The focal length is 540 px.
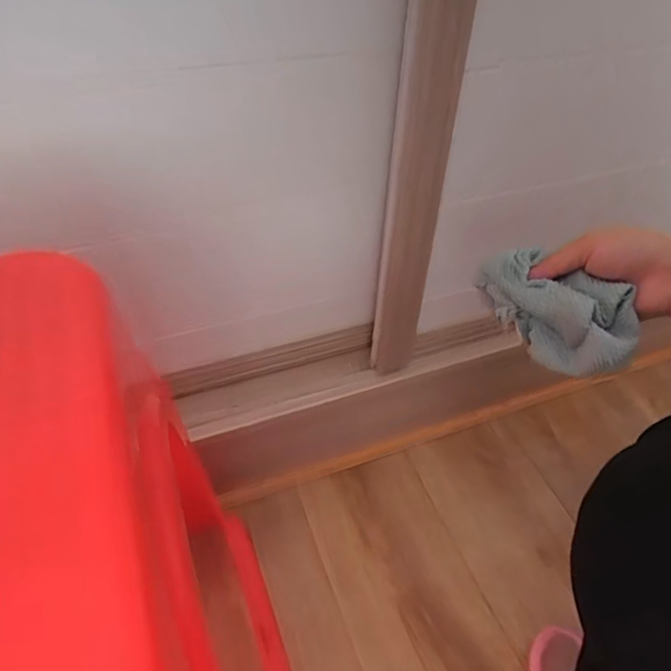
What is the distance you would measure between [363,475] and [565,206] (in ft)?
1.404

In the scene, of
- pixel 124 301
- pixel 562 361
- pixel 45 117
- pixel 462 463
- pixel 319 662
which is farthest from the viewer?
pixel 462 463

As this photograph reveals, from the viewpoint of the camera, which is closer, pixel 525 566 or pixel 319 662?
pixel 319 662

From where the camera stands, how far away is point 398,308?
631 millimetres

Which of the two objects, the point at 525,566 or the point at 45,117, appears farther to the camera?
the point at 525,566

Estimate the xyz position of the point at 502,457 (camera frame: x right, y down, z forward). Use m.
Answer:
(0.248, 0.181, 0.805)

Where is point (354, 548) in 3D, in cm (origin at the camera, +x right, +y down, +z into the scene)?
(2.4, 26.8, 68.0)

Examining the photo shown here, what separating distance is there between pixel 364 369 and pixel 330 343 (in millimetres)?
55

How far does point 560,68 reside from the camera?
20.33 inches

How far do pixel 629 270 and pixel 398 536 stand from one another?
44.8 centimetres

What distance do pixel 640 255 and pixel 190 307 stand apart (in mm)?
409

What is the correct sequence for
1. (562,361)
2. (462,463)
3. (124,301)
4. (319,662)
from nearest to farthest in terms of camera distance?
(562,361) → (124,301) → (319,662) → (462,463)

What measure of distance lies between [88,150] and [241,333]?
0.895 feet

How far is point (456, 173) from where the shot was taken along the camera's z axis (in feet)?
1.717

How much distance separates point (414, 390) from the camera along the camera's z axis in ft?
2.311

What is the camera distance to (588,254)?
409mm

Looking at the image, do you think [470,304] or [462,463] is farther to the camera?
[462,463]

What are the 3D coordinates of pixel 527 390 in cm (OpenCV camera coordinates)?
(30.1, 8.6, 84.6)

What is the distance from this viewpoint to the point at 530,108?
524mm

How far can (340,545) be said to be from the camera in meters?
0.679

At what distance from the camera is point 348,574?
0.662 metres

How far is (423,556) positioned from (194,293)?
43.0 cm

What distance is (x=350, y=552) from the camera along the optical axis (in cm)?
67.7
